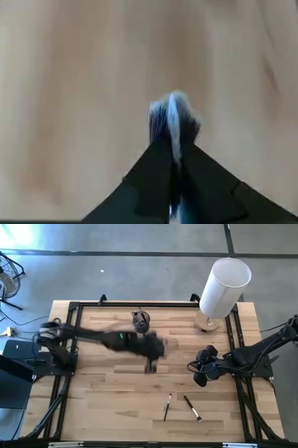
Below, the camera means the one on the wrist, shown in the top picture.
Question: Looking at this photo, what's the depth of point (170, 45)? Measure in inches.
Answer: I'd say 11.3 in.

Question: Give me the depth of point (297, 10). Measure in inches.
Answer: Around 11.5 in.

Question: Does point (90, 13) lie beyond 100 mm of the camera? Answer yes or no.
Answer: Yes

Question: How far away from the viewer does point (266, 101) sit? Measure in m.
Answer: Estimated at 0.266 m.

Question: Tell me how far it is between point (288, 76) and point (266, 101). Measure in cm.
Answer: approx 3.1 cm

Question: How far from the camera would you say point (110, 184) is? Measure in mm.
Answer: Approximately 251 mm.

